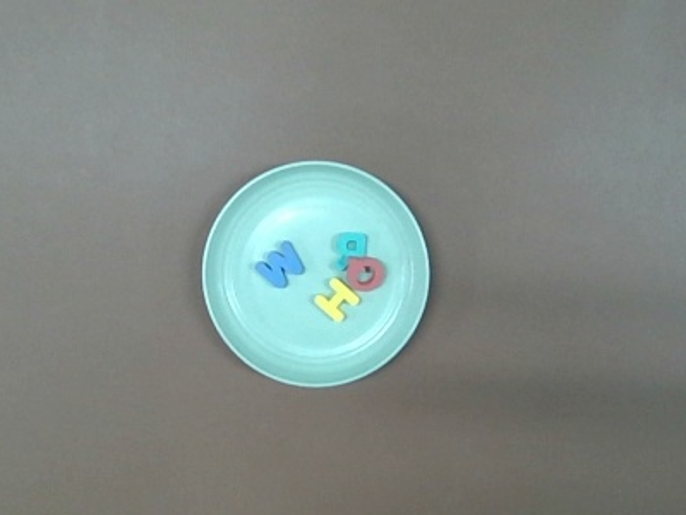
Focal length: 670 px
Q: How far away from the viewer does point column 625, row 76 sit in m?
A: 0.600 m
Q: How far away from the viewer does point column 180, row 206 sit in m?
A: 0.602 m
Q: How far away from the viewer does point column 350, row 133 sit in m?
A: 0.599 m
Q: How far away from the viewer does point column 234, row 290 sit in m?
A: 0.602 m
